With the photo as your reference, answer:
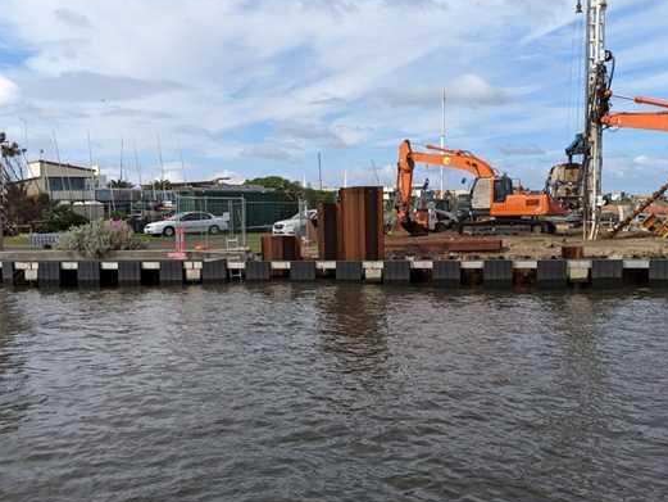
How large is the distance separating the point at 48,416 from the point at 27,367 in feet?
10.7

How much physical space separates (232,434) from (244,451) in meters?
0.56

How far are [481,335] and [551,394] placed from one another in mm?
4295

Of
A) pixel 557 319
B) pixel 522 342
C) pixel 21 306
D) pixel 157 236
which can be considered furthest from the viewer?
pixel 157 236

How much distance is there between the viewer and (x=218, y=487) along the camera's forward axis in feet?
20.1

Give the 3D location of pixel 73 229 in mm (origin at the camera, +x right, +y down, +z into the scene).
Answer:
(-10862, -888, 27484)

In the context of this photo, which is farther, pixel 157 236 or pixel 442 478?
pixel 157 236

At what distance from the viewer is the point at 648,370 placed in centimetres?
1022

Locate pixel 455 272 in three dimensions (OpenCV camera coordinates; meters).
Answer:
(4.02, 0.74, 21.89)

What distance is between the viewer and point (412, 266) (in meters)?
22.3

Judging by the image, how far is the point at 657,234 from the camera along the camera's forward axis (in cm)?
3088

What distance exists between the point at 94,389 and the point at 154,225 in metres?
28.8

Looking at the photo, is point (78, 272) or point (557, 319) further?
point (78, 272)

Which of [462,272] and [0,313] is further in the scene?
[462,272]

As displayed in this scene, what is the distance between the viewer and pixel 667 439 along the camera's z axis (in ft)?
23.5

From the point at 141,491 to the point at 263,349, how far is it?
6140 mm

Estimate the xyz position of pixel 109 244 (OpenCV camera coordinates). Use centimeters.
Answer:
(-911, -24, 2673)

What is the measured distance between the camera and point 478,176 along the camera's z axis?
32.5 m

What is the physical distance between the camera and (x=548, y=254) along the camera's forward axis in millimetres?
25151

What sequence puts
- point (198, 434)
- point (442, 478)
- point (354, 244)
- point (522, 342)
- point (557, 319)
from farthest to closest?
point (354, 244)
point (557, 319)
point (522, 342)
point (198, 434)
point (442, 478)

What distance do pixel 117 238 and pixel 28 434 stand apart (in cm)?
2047

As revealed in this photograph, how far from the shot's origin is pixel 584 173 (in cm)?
3350

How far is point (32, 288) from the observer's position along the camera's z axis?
2431cm
